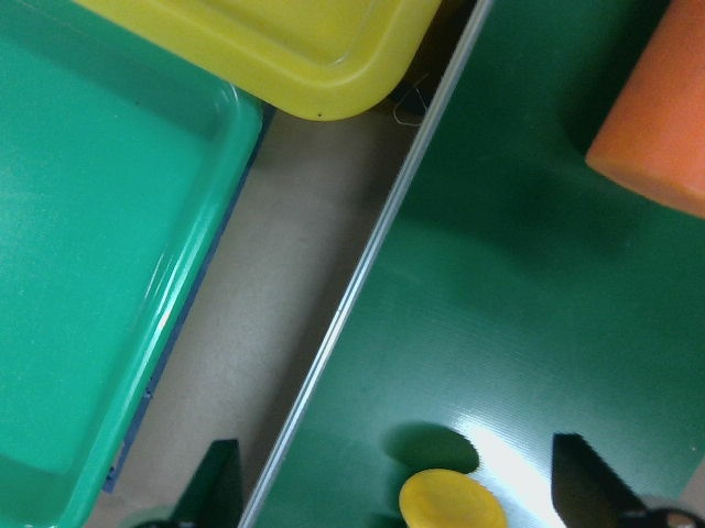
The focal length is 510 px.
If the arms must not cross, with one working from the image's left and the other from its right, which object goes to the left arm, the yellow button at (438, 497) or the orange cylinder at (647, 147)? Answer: the yellow button
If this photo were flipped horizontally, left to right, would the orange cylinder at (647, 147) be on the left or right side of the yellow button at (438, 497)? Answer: left
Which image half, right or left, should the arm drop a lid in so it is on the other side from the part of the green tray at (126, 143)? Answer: right
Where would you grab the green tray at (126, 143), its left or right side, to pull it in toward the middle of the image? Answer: right
